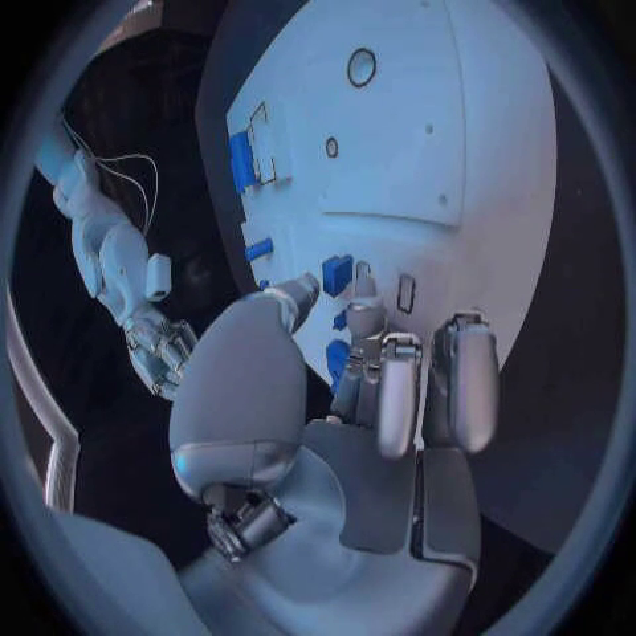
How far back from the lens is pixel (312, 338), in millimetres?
267 mm.

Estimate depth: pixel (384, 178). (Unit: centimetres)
9.5 cm.

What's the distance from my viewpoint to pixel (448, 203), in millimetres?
74 mm.

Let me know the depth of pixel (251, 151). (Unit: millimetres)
176 mm.

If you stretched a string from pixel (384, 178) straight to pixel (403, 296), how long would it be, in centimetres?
6.5 cm.

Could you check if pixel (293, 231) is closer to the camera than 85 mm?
No.

